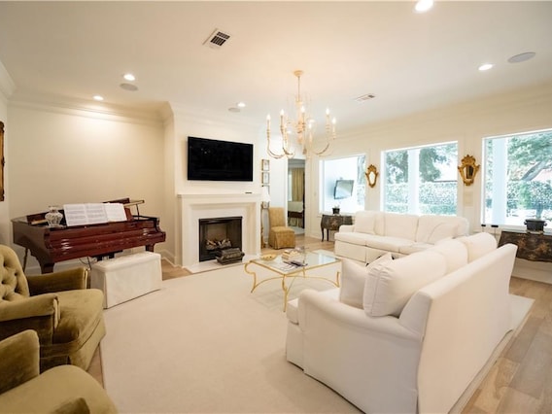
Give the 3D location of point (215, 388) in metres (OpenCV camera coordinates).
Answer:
(-0.42, 1.24, 1.81)

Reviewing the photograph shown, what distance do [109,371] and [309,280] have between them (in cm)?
264

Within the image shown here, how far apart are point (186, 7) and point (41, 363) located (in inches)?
109

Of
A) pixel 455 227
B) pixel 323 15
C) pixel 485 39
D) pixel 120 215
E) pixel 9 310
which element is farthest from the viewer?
pixel 455 227

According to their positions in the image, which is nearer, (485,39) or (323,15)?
(323,15)

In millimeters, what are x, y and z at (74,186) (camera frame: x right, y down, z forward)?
(-3322, -344, 4320)

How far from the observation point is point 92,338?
6.78 feet

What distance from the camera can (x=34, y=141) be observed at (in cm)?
399

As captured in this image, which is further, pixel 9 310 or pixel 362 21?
pixel 362 21

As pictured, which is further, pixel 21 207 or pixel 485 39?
pixel 21 207

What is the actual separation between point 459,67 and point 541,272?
3.24 metres

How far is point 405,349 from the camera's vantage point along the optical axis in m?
1.40

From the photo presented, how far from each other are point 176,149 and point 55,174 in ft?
6.19

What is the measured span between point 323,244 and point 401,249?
238cm

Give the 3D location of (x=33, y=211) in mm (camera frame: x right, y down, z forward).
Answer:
(-3759, 68, 4054)

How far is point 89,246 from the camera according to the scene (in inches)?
116

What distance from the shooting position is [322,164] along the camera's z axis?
23.6ft

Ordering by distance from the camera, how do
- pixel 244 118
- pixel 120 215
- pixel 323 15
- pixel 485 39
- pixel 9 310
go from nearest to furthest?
1. pixel 9 310
2. pixel 323 15
3. pixel 485 39
4. pixel 120 215
5. pixel 244 118

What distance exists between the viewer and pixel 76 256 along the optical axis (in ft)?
9.34

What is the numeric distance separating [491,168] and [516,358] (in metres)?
3.41

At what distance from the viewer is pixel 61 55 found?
2835mm

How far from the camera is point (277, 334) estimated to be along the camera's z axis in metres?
2.49

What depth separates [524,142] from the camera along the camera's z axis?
4231 millimetres
